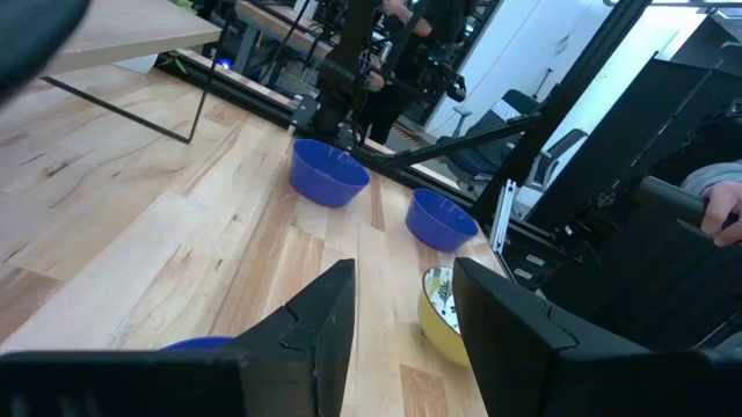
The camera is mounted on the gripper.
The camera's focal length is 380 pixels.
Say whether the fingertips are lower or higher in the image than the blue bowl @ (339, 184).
Lower

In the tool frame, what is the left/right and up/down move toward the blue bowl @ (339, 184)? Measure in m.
Left by 0.06 m and down by 0.08 m

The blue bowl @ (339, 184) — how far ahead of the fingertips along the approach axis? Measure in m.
0.38 m

